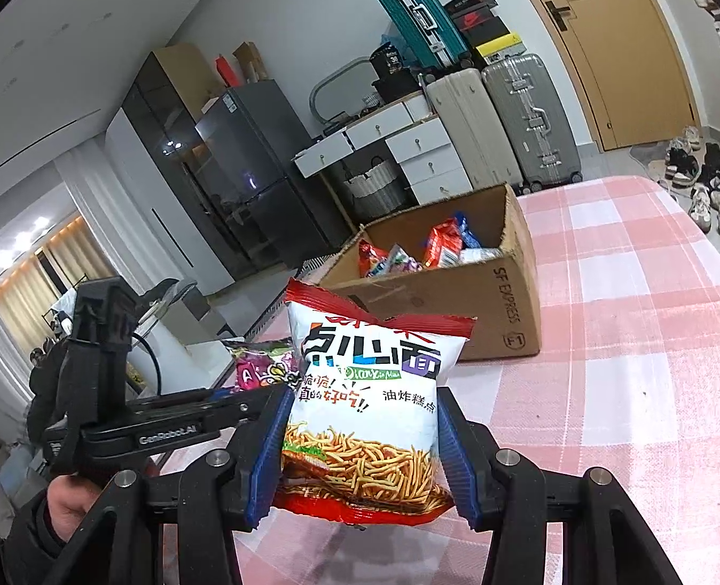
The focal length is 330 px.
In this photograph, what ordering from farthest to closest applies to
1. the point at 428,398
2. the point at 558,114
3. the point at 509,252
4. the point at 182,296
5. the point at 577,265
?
the point at 182,296 > the point at 558,114 > the point at 577,265 > the point at 509,252 > the point at 428,398

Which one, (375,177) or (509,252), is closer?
(509,252)

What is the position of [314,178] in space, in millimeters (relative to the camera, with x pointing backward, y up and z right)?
(-2599, 947, -377)

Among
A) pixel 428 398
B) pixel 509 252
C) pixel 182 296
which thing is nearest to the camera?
pixel 428 398

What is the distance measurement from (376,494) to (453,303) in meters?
0.210

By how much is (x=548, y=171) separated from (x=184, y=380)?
2116 mm

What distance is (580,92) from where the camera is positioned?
1.641 metres

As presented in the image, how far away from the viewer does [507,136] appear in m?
1.706

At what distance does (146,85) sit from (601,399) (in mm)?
3916

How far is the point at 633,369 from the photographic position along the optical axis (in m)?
0.197

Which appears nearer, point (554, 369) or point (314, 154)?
point (554, 369)

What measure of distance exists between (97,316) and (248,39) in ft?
11.036

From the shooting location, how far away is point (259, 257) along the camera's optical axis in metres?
3.337

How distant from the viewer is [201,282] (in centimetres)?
382.5

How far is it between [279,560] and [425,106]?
2.161 metres

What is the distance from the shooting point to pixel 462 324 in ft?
0.413

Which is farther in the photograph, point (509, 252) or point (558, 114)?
point (558, 114)

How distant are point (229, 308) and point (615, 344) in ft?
10.819

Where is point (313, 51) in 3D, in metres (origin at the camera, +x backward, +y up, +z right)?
(-2.222, 2.061, -0.394)

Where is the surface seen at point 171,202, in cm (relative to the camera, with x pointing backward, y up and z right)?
(-323.4, 106.1, -215.7)

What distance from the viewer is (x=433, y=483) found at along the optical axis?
0.089 m

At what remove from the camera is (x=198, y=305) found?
2.093 meters

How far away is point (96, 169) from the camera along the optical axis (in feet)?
9.423
